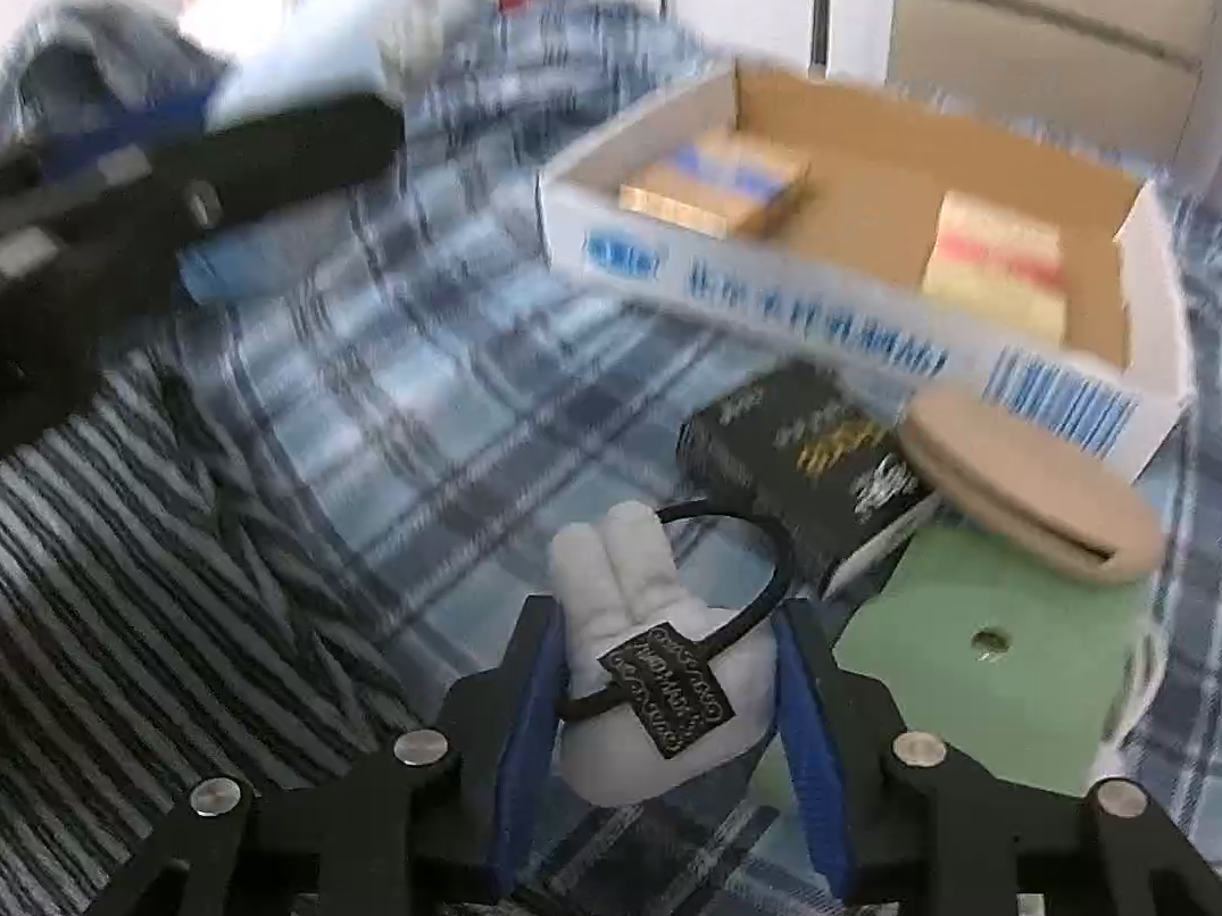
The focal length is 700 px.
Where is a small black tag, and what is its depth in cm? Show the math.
Position in the image: (671, 685)
Edge pixels: (633, 710), (708, 660)
Apparent span = sqrt((708 - 633)^2 + (710 - 660)^2) = 90 px
Physical span ≈ 1.5 cm
Distance = focal length * physical span / apparent span = 700 * 1.5 / 90 = 11.7 cm
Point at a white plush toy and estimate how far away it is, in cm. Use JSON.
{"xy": [614, 573], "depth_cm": 12.7}
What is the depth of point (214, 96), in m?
0.12
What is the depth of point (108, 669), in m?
0.13
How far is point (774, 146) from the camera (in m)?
0.36
